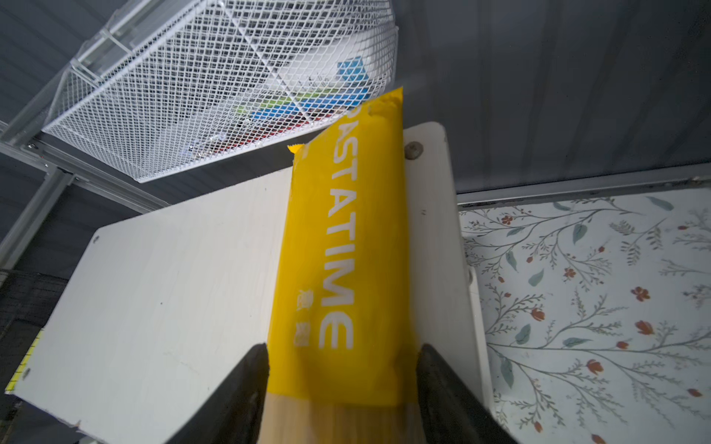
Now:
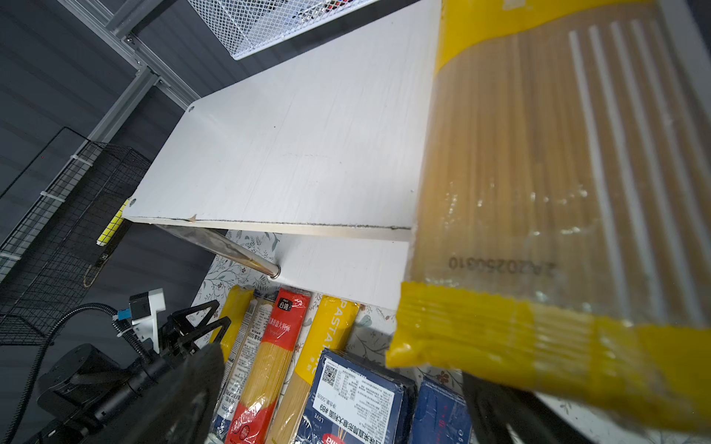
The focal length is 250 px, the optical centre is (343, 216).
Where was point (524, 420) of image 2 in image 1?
on the gripper
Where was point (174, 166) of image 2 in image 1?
[71, 327]
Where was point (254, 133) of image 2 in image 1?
[144, 305]
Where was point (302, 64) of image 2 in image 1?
[193, 214]
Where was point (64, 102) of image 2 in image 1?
out of view
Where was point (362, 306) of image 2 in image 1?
hidden
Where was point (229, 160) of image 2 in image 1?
[119, 340]
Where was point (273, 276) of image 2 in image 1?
hidden
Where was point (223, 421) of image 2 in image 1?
out of view
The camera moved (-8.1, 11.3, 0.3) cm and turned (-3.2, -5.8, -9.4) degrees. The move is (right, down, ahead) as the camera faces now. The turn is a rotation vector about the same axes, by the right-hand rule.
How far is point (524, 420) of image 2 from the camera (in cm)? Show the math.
In image 1: it moves with the camera, so can't triangulate
Depth by eye ≈ 6.3 cm
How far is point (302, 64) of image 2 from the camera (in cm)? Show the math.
In image 1: (193, 214)
Lens distortion: small, but non-square pixels can throw off triangulation
Depth by eye ≈ 26.7 cm
